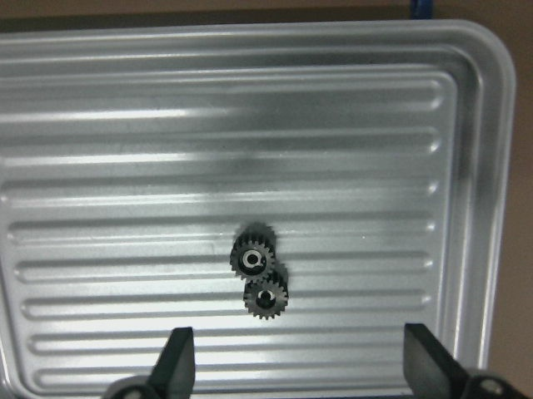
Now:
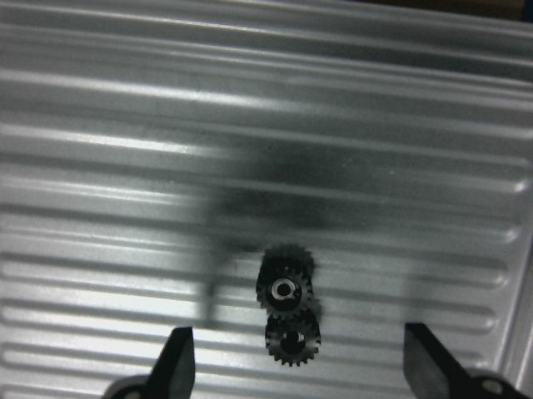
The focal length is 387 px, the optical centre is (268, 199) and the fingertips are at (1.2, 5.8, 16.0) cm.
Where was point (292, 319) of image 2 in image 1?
[262, 281]
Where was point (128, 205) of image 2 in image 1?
[117, 209]
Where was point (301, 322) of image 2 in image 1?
[269, 282]
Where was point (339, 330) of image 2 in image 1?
[305, 286]
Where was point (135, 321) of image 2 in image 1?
[138, 302]
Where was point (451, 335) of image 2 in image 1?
[397, 277]
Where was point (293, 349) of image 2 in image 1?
[266, 305]
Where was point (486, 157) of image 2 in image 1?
[399, 130]
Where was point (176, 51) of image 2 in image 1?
[135, 80]
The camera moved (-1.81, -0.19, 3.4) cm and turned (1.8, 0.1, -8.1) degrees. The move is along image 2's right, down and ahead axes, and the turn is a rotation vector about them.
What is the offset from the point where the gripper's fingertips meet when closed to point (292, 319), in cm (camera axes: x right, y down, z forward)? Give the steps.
In image 1: (262, 281)
Lens distortion: small
Corrected for the turn = (262, 281) rotated by (-1.8, -0.1, 8.1) degrees = (249, 292)
Parallax in x = 249 - 292 = -43 px
Pixels from centre = 249 - 268 = -19 px
Depth = (focal length * move right - pixels from centre * move ahead) / parallax = (387 * (-1.81) - (-19) * 3.4) / (-43) = (-700.47 - (-64.6)) / (-43) = -635.87 / (-43) = 14.8 cm
Right of the camera = (x - centre x) * depth / focal length = (292 - 268) * 14.8 / 387 = 0.9 cm
Down from the camera = (y - centre y) * depth / focal length = (319 - 199) * 14.8 / 387 = 4.6 cm
Offset = (right, down, depth) - fingertips = (0.9, 4.6, 14.8) - (1.2, 5.8, 16.0) = (-0.3, -1.2, -1.2) cm
Would the fingertips close on that exact spot? maybe
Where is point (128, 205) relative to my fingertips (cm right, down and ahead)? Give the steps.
In image 1: (117, 209)
Lens distortion: small, but the point shifts too little to triangulate reliably
Depth by eye: about 15.2 cm
Right of the camera = (x - centre x) * depth / focal length = (128 - 268) * 15.2 / 387 = -5.5 cm
Down from the camera = (y - centre y) * depth / focal length = (205 - 199) * 15.2 / 387 = 0.2 cm
Offset = (right, down, depth) - fingertips = (-5.5, 0.2, 15.2) - (1.2, 5.8, 16.0) = (-6.7, -5.6, -0.8) cm
Would the fingertips close on that exact spot? no
